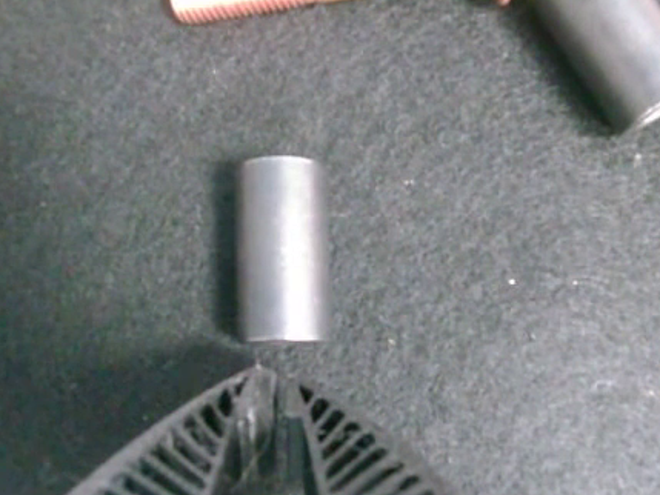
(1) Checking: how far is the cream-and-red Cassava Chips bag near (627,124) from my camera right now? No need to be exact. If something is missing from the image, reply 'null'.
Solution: null
(2) Give a pixel on a sleeve, and its distance along the optical axis in m. If something is missing from the image, reply 'null'.
Solution: (282,248), 0.13 m
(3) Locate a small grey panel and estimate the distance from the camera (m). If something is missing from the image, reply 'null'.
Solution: null
